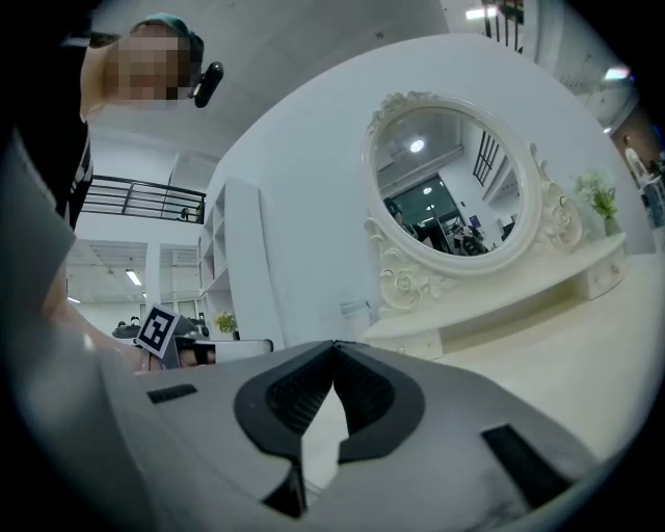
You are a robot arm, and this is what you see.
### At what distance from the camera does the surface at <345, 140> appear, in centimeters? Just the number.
62.9

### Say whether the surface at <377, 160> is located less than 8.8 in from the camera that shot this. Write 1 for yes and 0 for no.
0

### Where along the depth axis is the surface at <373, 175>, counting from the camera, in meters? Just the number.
0.495

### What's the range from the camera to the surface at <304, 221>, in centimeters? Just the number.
76.4

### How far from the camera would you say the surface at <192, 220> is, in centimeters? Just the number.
242.3

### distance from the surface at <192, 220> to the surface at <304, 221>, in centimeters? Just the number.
317.3

